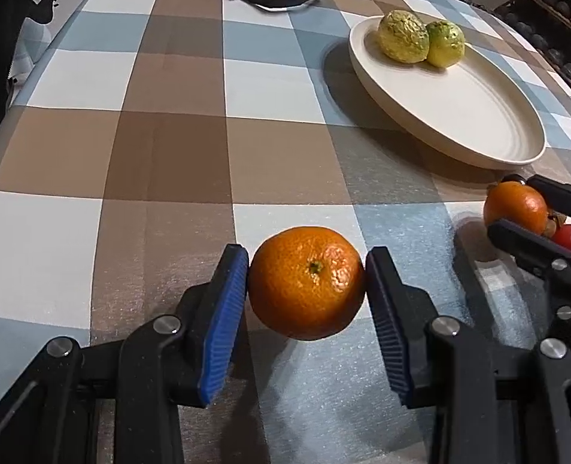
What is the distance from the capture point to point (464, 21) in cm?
45.5

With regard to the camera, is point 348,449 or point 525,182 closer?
point 348,449

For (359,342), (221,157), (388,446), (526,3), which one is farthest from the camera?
(526,3)

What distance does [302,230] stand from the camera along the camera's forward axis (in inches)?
5.00

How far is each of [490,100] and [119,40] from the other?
0.34 m

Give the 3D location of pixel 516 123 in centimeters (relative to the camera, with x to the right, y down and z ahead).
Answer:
(22.0, -9.4, 28.8)

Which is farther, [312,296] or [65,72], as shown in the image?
[65,72]

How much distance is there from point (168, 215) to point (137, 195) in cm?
1.9

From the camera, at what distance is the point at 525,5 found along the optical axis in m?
1.32

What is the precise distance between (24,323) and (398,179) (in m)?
0.22

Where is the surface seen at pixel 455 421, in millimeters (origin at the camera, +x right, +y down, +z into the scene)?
(29, 36, 55)

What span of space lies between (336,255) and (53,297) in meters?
0.12

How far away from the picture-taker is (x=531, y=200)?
0.17m

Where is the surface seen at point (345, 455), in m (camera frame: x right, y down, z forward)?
(0.022, 0.093, 0.129)

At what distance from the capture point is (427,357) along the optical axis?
7.6cm

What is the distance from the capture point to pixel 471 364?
67mm

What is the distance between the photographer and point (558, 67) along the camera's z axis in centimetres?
117.8

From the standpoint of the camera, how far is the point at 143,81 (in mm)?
213

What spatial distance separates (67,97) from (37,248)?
0.344 ft

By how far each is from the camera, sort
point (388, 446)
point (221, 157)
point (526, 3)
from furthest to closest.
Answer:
point (526, 3), point (221, 157), point (388, 446)

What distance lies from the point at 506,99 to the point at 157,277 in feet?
1.14

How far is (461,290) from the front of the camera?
18.5 cm

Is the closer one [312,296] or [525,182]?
[312,296]
